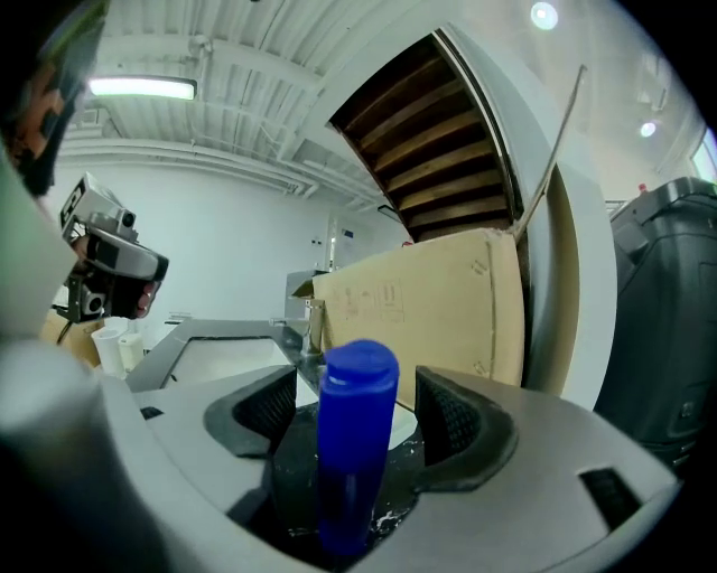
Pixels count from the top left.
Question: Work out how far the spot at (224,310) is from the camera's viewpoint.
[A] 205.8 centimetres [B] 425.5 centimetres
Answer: [A] 205.8 centimetres

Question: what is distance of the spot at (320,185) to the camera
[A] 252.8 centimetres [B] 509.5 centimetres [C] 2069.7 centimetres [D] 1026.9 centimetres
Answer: [A] 252.8 centimetres

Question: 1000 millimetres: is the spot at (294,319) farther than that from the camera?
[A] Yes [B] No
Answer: [B] No

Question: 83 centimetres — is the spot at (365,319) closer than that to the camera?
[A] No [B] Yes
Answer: [B] Yes

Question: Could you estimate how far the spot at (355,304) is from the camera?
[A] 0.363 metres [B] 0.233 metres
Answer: [A] 0.363 metres

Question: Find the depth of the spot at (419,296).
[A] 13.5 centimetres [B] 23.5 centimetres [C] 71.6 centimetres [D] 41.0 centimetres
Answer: [B] 23.5 centimetres

